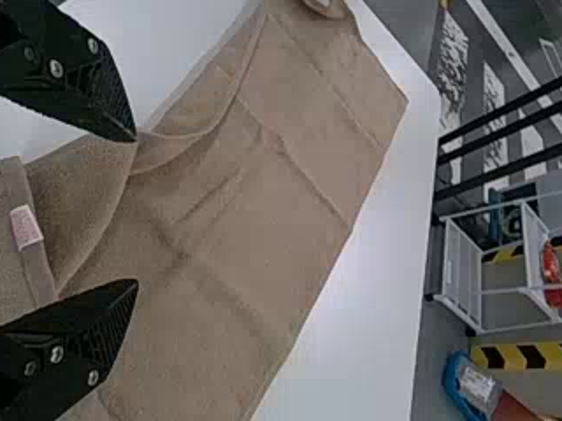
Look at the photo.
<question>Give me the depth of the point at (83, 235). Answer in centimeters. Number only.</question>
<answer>30.9</answer>
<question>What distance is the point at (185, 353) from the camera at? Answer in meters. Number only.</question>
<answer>0.338</answer>
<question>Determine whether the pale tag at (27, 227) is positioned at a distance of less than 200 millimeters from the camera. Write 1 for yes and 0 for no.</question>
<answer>0</answer>
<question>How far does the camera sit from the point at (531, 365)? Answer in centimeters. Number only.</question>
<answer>190.8</answer>
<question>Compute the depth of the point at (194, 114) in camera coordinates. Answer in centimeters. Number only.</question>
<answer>43.1</answer>
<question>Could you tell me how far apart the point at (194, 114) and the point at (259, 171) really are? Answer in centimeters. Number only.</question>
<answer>10.0</answer>
